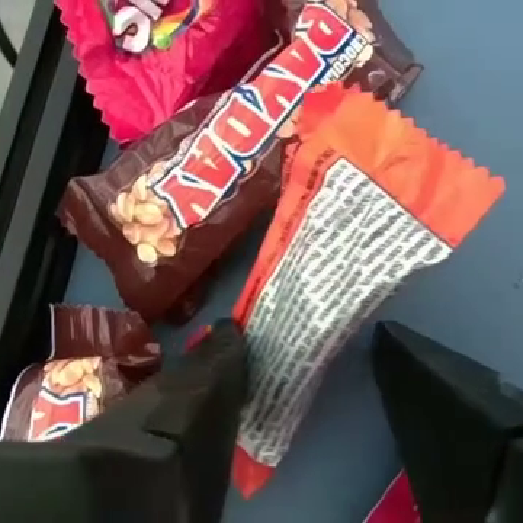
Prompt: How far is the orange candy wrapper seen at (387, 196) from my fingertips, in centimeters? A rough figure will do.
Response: approx 5 cm

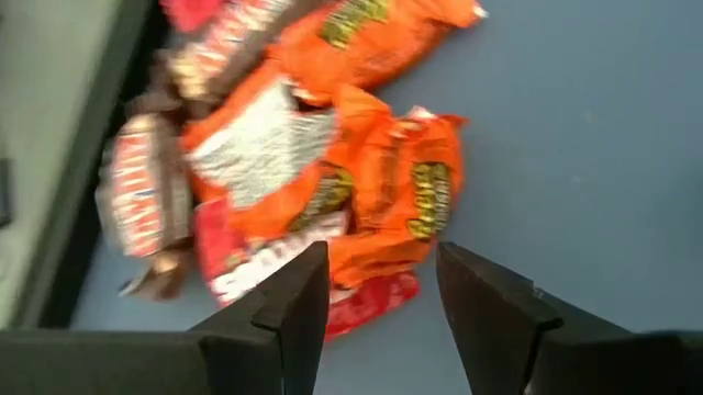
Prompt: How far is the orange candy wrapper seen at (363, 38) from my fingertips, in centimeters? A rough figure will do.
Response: approx 8 cm

